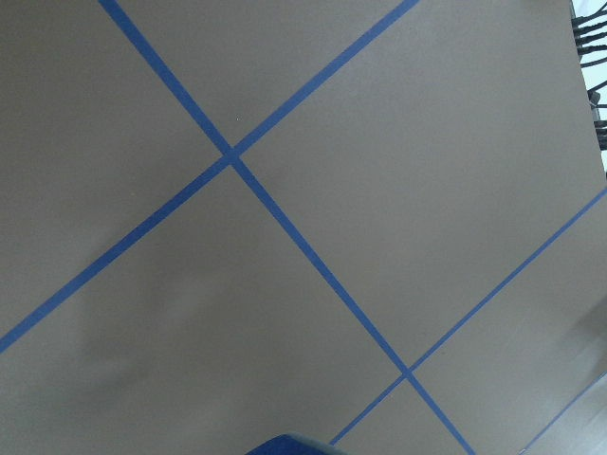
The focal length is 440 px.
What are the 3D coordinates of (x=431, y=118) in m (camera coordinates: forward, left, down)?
(0.468, -0.135, -0.119)

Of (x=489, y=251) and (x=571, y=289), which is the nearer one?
(x=489, y=251)

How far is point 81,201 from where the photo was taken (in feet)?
1.151

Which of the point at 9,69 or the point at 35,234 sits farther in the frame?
the point at 35,234

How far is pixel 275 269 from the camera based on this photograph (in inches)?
17.80

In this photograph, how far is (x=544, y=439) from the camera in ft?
2.727

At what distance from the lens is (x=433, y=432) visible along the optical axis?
0.681m

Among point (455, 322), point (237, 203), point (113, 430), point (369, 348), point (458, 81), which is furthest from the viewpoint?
point (455, 322)

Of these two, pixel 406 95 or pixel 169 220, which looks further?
pixel 406 95

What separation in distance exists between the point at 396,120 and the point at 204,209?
0.702ft

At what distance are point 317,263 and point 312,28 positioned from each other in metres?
0.230

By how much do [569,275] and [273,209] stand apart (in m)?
0.525

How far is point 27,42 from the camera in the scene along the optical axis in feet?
0.986

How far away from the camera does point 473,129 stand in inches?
19.65

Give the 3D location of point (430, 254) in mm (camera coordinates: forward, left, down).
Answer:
(541, -154, 30)

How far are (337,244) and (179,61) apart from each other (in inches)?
9.32

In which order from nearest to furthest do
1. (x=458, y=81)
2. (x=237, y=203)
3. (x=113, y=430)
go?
(x=237, y=203) < (x=113, y=430) < (x=458, y=81)

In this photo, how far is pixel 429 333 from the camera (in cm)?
59.2

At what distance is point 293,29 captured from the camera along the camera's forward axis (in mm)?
374

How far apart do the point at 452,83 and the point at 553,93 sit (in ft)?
0.527

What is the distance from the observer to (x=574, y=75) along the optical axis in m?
0.538

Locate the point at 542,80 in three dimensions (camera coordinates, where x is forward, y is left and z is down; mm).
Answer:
(518, -281, -177)

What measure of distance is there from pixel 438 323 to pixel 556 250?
0.222 m
